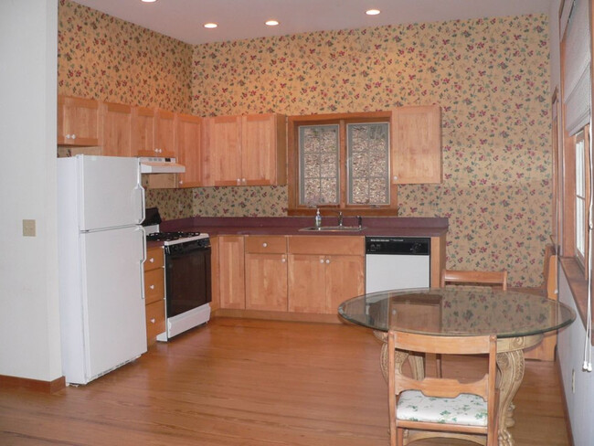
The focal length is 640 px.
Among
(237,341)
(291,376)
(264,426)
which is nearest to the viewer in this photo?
(264,426)

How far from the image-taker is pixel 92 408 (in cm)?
392

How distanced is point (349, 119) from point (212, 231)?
1829mm

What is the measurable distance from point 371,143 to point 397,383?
429 centimetres

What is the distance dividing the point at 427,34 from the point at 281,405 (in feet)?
13.2

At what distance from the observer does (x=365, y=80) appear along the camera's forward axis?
647cm

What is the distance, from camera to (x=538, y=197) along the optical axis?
20.0 ft

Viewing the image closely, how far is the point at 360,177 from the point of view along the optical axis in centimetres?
664

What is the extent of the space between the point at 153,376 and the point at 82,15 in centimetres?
312

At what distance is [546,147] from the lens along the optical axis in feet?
19.8

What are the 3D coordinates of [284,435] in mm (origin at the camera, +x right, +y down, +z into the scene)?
(-67, 1158, 3473)

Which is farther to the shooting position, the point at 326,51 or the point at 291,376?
the point at 326,51

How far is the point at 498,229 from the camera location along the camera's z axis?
620 centimetres

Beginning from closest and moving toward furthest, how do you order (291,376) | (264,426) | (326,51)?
(264,426) < (291,376) < (326,51)

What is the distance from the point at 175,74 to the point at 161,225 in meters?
1.65

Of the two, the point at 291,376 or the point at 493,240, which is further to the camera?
the point at 493,240

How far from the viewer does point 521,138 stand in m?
6.11

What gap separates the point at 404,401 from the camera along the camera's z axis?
2.82 m

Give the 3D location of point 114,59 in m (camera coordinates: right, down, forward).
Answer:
(-1.68, -1.50, 5.86)

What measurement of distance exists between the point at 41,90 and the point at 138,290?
1622 mm

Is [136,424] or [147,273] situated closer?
[136,424]

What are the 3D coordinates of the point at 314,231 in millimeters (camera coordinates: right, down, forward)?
(169, 82, 6031)

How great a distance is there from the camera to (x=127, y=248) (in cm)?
473
